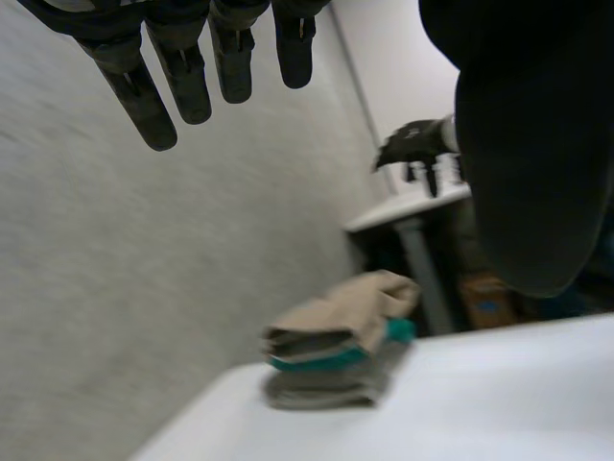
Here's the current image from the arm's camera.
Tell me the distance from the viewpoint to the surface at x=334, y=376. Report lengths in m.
0.582 meters.
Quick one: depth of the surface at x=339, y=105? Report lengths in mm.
2210 millimeters from the camera.
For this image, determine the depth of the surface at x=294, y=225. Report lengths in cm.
I'd estimate 138.3 centimeters.
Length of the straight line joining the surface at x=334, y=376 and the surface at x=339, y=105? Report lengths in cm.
~190.5 centimeters
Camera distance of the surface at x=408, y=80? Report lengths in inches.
95.9 inches from the camera.
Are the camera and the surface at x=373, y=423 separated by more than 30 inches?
No.
